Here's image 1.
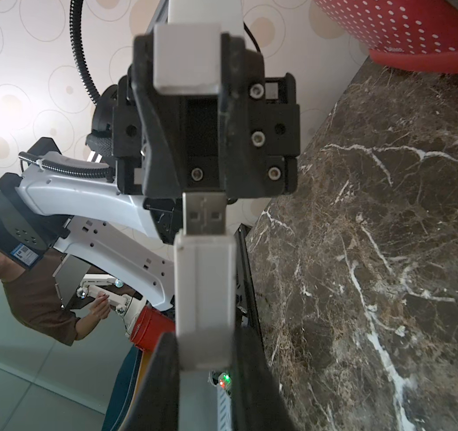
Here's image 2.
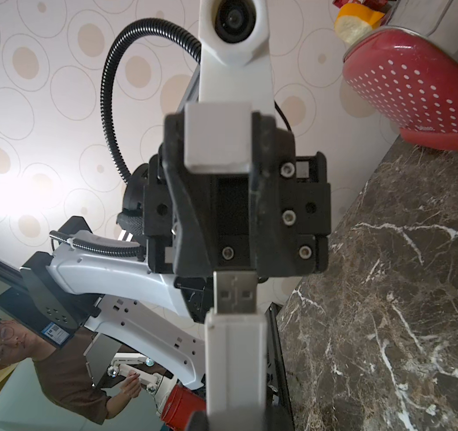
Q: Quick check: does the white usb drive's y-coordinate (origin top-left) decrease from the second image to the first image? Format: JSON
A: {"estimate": "yes"}
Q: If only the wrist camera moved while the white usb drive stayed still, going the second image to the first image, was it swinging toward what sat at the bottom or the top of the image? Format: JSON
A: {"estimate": "the bottom"}
